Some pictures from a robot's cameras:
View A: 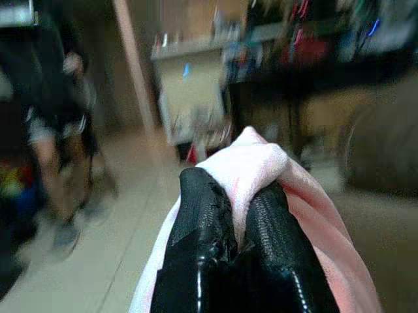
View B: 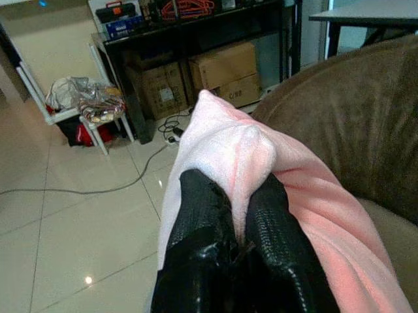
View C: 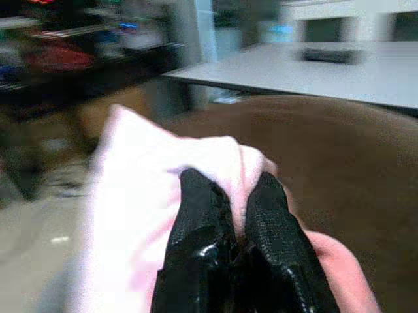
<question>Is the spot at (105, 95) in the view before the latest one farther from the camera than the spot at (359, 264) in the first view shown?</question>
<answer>Yes.</answer>
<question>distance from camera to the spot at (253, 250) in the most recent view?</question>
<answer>62 mm.</answer>
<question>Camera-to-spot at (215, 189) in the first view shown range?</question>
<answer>73 mm.</answer>
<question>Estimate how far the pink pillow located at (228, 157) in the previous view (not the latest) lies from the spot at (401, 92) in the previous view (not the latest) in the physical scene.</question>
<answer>602 mm.</answer>
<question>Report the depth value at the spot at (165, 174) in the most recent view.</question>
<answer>119 mm.</answer>
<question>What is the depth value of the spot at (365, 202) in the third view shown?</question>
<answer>419 mm.</answer>
